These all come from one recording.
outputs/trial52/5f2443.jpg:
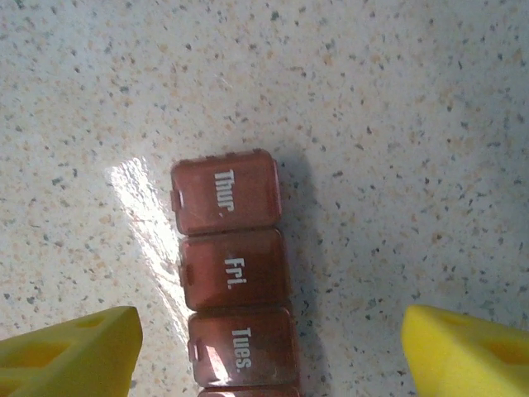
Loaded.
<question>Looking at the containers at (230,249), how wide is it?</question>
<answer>0.028 m wide.</answer>
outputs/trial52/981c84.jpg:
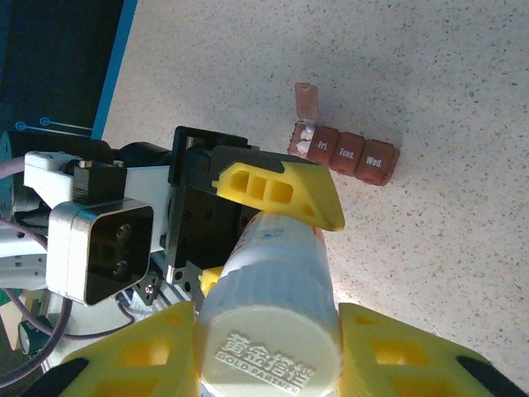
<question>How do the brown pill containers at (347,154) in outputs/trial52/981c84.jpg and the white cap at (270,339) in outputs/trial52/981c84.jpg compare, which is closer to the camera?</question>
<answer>The white cap sits closer.</answer>
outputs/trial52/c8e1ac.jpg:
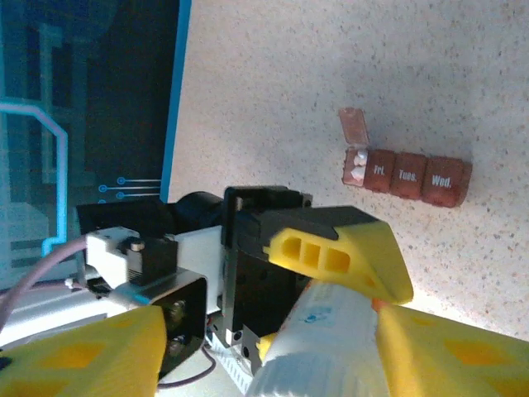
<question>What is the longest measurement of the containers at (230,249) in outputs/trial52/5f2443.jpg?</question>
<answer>My estimate is 0.042 m.</answer>
